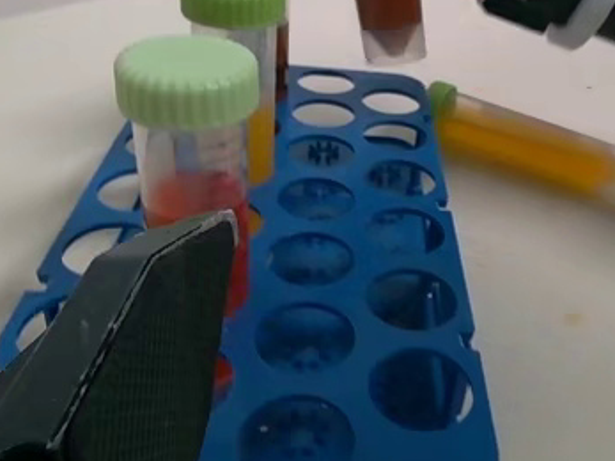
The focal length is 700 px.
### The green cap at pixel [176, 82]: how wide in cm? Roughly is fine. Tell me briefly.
Something like 3 centimetres.

